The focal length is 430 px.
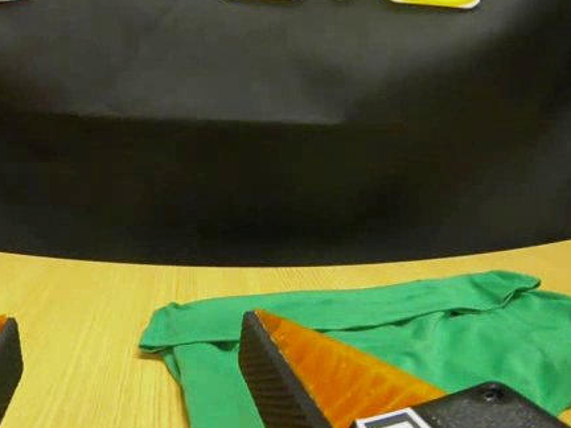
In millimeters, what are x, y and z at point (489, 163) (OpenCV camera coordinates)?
(313, -67, 585)

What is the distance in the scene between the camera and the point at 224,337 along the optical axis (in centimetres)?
29.5

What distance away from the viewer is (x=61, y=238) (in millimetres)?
458

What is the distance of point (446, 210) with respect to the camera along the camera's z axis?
57.9 cm

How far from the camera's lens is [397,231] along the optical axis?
0.564 m

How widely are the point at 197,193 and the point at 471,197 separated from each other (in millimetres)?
394

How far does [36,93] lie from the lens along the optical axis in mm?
396

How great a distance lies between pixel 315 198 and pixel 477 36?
0.357 m

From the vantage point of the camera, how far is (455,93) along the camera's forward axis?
0.535m

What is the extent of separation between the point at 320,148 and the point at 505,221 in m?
0.355

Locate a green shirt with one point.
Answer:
[447,341]

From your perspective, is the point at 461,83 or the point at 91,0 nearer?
the point at 91,0

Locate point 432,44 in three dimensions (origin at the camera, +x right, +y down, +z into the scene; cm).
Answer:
(21.3, -23.8, 50.7)

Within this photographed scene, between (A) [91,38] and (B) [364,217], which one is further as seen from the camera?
(B) [364,217]

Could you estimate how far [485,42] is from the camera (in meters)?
0.531

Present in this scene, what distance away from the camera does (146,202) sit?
18.60 inches

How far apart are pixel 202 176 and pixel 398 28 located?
32.9 cm
